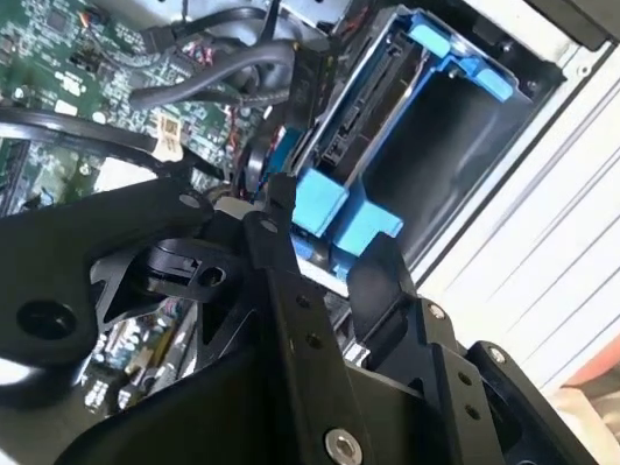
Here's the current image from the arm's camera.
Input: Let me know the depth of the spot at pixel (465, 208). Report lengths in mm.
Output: 197 millimeters
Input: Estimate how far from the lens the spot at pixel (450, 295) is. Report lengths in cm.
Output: 41.2 centimeters
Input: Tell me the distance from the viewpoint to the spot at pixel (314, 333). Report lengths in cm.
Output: 8.2 centimeters
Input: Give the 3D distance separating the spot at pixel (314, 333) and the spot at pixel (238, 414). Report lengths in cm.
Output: 2.0 centimeters
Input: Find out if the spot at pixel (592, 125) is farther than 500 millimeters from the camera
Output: Nope
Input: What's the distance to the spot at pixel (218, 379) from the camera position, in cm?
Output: 7.3 centimeters
